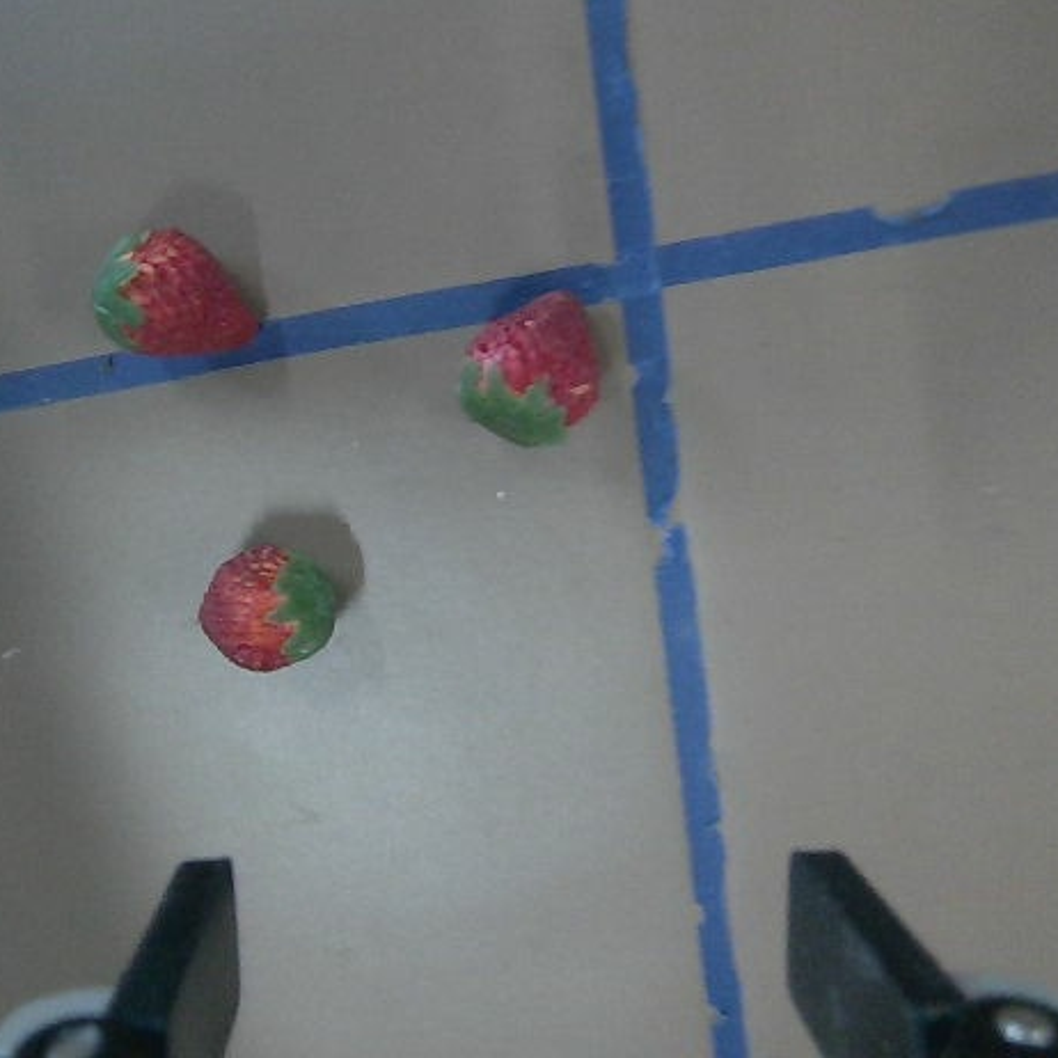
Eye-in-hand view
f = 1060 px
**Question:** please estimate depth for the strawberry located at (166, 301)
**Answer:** About 245 mm

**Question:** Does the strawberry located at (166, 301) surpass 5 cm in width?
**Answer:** Nope

